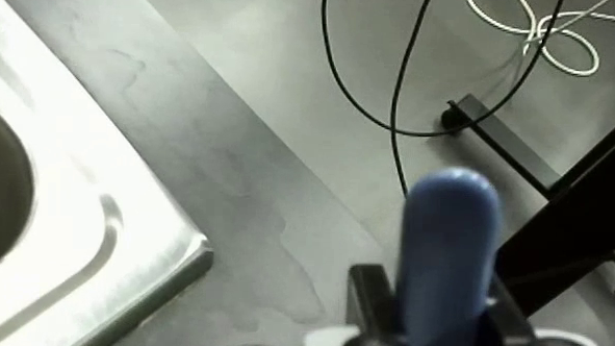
The picture puts the point at (259, 285) at a depth of 290 mm.
The picture puts the point at (406, 65) at a depth of 1808 mm.
The camera sees the point at (298, 91) at a depth of 1643 mm.
The depth of the point at (26, 103) is 299 mm.
The distance between the camera and the point at (470, 75) comes out to 1866 mm.
The camera is separated from the point at (122, 344) by 258 mm.
The range from the camera to the point at (452, 244) is 146 mm.
The actual distance between the point at (26, 103) and the point at (259, 285) is close to 115 mm.
